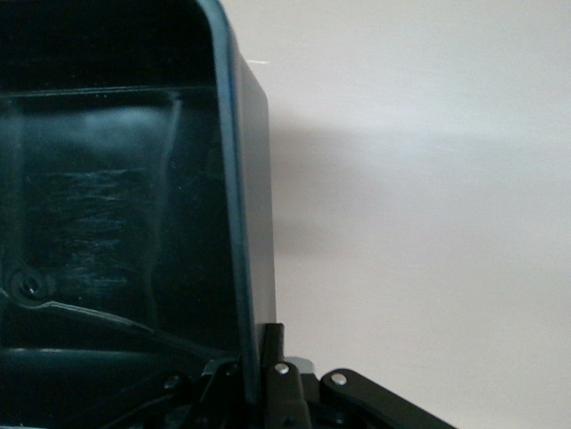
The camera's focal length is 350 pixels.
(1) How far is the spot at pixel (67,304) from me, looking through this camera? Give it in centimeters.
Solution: around 24.0 cm
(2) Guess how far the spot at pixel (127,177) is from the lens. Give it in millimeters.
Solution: around 218 mm
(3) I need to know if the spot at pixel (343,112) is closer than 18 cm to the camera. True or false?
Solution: false
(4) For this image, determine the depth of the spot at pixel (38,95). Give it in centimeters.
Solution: around 21.2 cm
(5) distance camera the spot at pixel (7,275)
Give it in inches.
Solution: around 9.5 in
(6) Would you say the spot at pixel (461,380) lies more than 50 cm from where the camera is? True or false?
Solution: false
